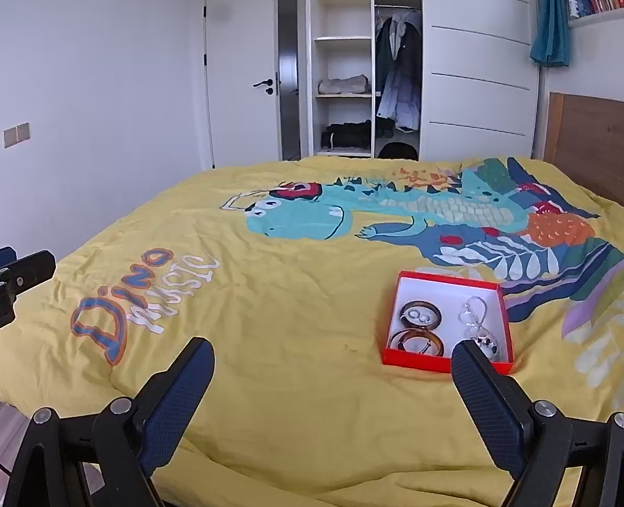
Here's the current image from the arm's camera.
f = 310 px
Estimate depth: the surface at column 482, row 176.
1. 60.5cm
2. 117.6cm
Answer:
2
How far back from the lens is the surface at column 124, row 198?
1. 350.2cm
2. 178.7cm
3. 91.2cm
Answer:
2
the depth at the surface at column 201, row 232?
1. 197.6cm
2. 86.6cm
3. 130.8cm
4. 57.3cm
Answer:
2
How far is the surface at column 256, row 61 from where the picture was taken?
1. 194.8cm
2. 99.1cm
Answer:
1
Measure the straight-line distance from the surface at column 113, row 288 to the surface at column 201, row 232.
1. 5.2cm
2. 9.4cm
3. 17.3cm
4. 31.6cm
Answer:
4
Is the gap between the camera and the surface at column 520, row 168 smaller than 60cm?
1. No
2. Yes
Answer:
1
